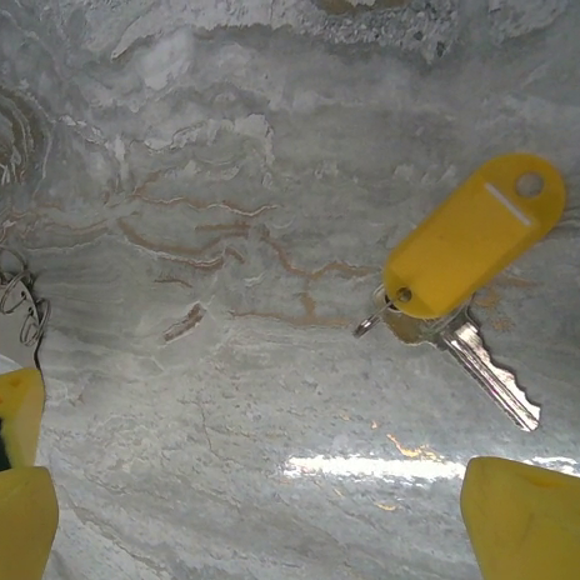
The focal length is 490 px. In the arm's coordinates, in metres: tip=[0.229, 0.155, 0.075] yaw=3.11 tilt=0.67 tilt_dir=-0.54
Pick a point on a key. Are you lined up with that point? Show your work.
Key: at (473, 364)
Going straight down, the gripper lands at: (378, 393)
Offset right in the image ≈ 0.026 m
Offset up in the image ≈ 0.013 m
Image right, in the arm's axes = (cos(yaw), sin(yaw)) = (cos(3.11), sin(3.11)) = (-1.000, 0.032)
Image up, in the arm's axes = (-sin(yaw), cos(yaw)) = (-0.032, -1.000)
Move = offset right · image right + offset up · image up = 0.026 · (-1.000, 0.032) + 0.013 · (-0.032, -1.000) = (-0.026, -0.012) m
New position = tip + move = (0.229, 0.155) + (-0.026, -0.012) = (0.203, 0.143) m
Length of the move = √((-0.026)² + (-0.012)²) = 0.029 m
Lined up (within 0.02 m)? 0.029 ≥ 0.02, so no
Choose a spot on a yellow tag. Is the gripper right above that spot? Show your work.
Yellow tag: at (469, 239)
Going straight down, the gripper lands at: (378, 393)
Offset right in the image ≈ 0.025 m
Offset up in the image ≈ 0.046 m
Image right, in the arm's axes = (cos(yaw), sin(yaw)) = (cos(3.11), sin(3.11)) = (-1.000, 0.032)
Image up, in the arm's axes = (-sin(yaw), cos(yaw)) = (-0.032, -1.000)
Move = offset right · image right + offset up · image up = 0.025 · (-1.000, 0.032) + 0.046 · (-0.032, -1.000) = (-0.026, -0.045) m
New position = tip + move = (0.229, 0.155) + (-0.026, -0.045) = (0.203, 0.110) m
Length of the move = √((-0.026)² + (-0.045)²) = 0.052 m
Lined up (within 0.02 m)? 0.052 ≥ 0.02, so no
